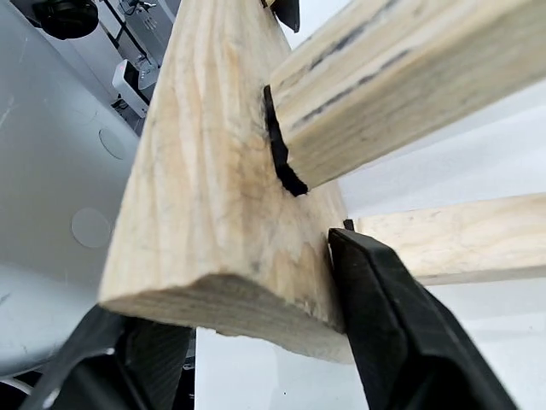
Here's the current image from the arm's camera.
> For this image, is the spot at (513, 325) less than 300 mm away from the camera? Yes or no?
yes
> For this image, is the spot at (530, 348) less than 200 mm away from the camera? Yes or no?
yes
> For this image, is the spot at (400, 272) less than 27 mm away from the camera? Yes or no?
no
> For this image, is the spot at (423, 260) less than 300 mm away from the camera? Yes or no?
yes
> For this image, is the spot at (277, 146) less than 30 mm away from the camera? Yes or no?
no
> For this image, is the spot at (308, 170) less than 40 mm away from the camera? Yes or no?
no
